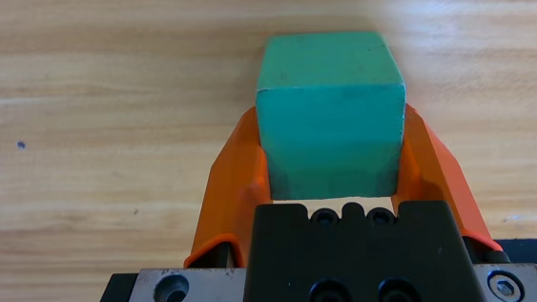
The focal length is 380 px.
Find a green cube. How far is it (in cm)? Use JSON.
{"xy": [331, 92], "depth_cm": 10.2}
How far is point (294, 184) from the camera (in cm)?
11.8
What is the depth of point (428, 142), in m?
0.111
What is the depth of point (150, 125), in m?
0.158
